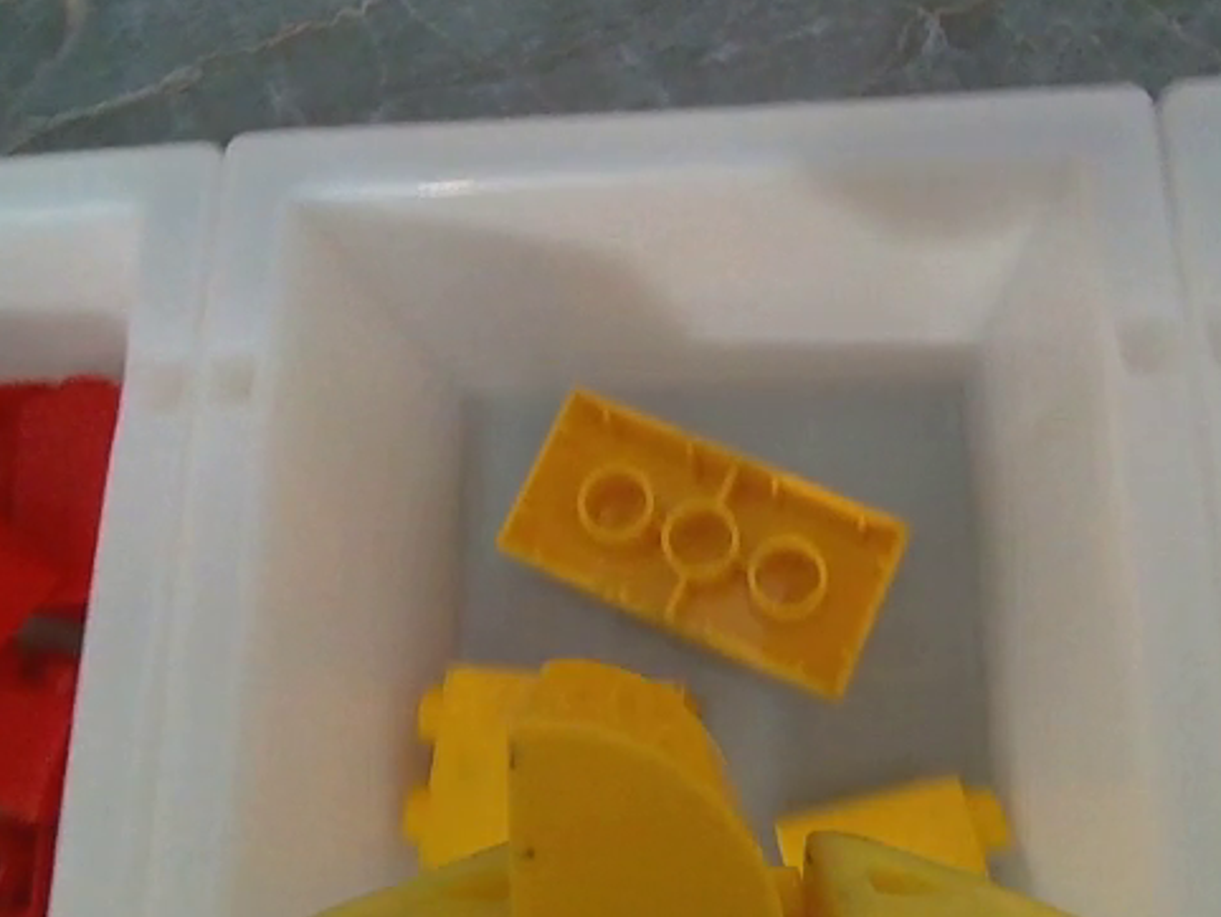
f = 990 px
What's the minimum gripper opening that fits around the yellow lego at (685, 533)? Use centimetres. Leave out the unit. 3.1
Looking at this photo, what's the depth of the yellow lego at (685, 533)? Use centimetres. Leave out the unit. 17.0
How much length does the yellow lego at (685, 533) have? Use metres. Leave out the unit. 0.063
